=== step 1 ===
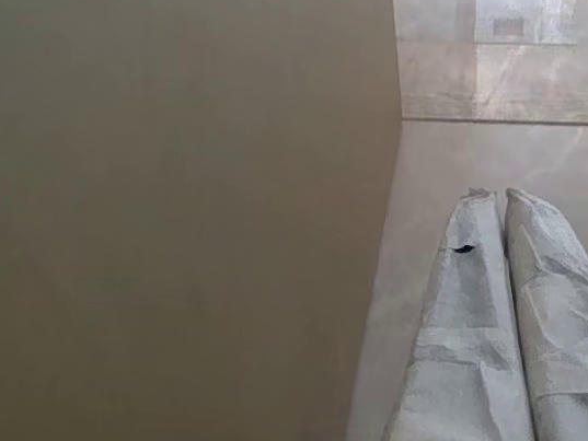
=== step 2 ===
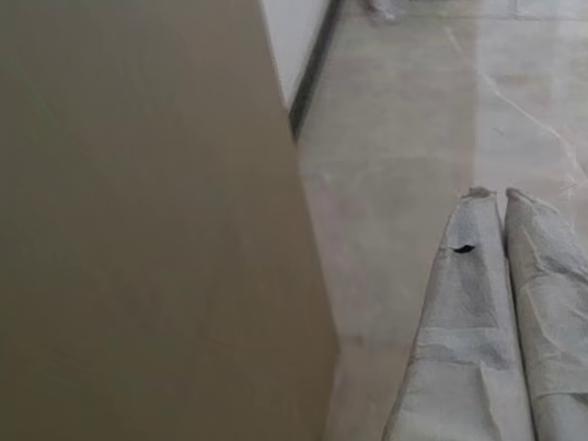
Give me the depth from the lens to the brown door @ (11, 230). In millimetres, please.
around 232 mm
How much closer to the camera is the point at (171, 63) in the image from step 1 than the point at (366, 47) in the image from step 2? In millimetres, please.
1026 mm
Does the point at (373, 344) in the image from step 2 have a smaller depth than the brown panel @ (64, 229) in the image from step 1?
nope
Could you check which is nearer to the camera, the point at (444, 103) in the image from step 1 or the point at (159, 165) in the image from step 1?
the point at (159, 165) in the image from step 1
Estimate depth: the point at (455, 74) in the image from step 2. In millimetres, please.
around 1298 mm
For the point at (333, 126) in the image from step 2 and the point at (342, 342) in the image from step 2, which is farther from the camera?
the point at (333, 126) in the image from step 2
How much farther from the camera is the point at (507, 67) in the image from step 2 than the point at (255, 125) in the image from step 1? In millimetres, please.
789 mm
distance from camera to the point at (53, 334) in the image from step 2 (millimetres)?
around 253 mm
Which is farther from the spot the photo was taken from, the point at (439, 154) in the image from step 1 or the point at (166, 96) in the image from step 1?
the point at (439, 154) in the image from step 1
